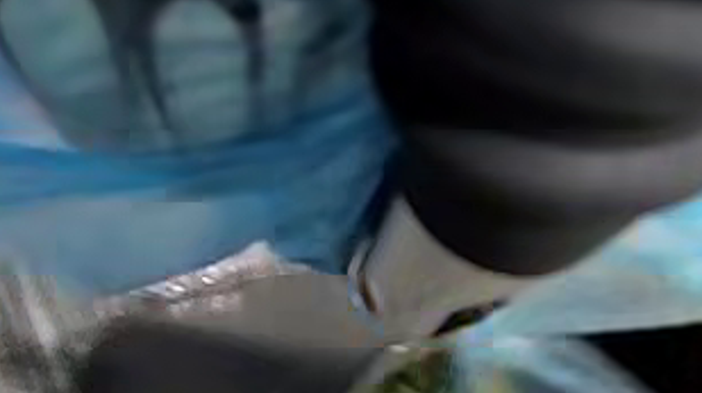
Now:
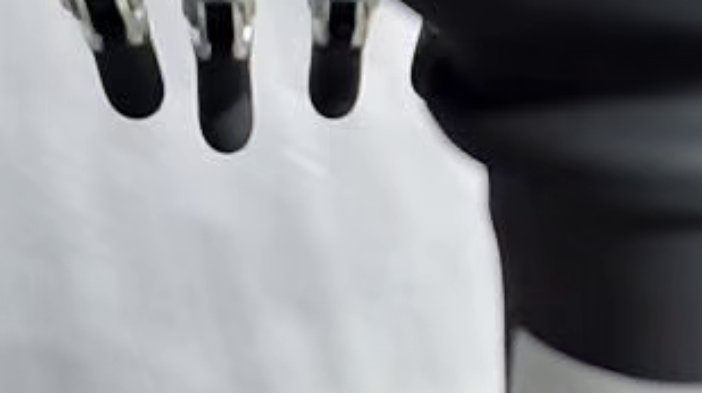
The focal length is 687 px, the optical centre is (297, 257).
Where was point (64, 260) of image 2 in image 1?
hidden
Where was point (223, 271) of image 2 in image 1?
hidden
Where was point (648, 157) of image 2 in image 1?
on the gripper
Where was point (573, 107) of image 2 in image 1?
on the gripper
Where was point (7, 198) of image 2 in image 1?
out of view
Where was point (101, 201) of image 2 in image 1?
out of view
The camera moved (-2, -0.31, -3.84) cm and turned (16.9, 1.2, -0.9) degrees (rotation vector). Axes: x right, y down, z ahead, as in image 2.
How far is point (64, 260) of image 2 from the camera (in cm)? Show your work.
Match in image 1: hidden, so can't triangulate
Estimated depth ~ 63.1 cm
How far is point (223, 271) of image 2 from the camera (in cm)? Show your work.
Match in image 1: hidden, so can't triangulate
Estimated depth ~ 73.9 cm
